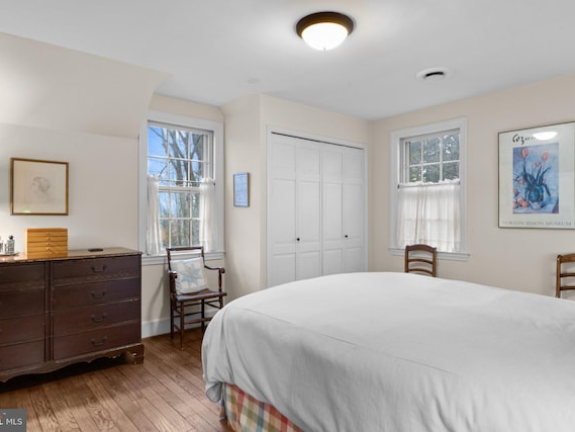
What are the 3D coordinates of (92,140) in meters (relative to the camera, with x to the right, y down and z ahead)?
(-1.83, -0.71, 3.50)

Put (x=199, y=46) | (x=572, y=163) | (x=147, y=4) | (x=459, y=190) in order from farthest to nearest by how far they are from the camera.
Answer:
1. (x=459, y=190)
2. (x=572, y=163)
3. (x=199, y=46)
4. (x=147, y=4)

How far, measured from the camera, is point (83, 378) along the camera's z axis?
9.46 feet

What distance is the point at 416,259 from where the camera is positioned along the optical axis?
448 cm

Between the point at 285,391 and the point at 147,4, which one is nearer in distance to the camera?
the point at 285,391

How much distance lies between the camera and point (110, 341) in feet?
10.0

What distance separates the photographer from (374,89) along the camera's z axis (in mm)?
3794

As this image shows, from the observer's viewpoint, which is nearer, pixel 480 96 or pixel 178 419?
pixel 178 419

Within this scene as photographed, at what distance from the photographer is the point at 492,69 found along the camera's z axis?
3271 mm

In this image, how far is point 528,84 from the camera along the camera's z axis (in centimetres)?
365

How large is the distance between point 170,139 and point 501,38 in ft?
10.3

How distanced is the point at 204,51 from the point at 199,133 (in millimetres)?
1493

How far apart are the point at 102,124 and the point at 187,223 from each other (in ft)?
4.36

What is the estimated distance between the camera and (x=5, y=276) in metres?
2.58

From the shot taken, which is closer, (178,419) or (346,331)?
(346,331)

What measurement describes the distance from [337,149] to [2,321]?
3.72 meters

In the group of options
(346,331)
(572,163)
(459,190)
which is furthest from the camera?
(459,190)

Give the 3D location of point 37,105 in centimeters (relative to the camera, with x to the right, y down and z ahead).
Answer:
(-208, -92, 310)

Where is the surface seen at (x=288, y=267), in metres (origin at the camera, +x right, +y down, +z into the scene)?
(0.01, 0.58, 4.25)

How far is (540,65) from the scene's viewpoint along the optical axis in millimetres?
3190

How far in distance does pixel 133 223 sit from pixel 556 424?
11.7 feet

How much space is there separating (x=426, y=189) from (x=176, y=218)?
9.59 feet

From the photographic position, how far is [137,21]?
95.5 inches
